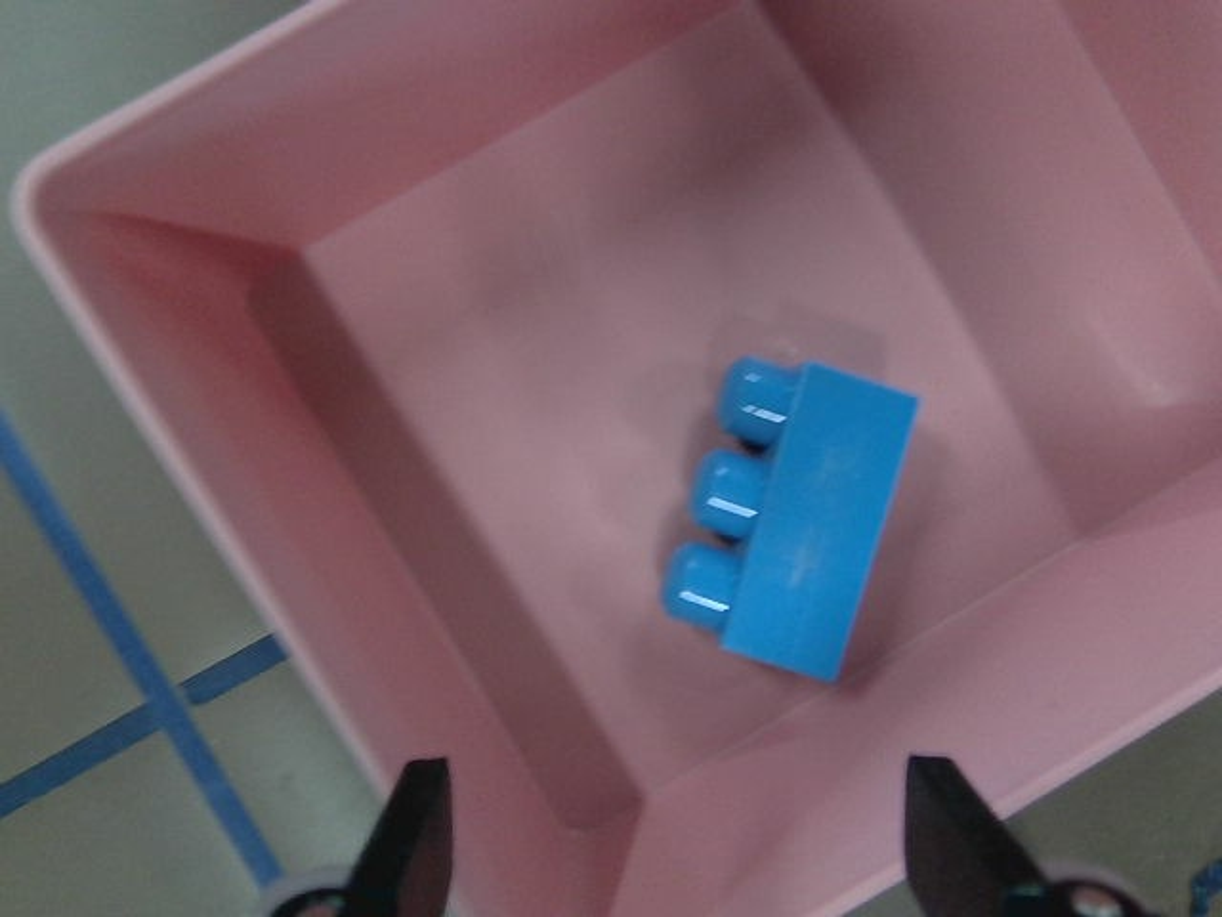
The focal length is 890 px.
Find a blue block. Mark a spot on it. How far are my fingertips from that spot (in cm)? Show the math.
Where the fingertips would meet: pixel (684, 779), depth ≈ 16.0 cm
Blue block: pixel (799, 507), depth ≈ 27.4 cm
Forward = object depth − fingertip depth = 27.4 − 16.0 = 11.4 cm
Right of the fingertips ≈ 4.4 cm
Down from the fingertips ≈ -4.4 cm
Total distance = √(forward² + right² + down²) = √(11.4² + 4.4² + (-4.4)²) = 13.0 cm
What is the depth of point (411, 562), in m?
0.301
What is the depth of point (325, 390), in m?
0.300
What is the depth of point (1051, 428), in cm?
31.1
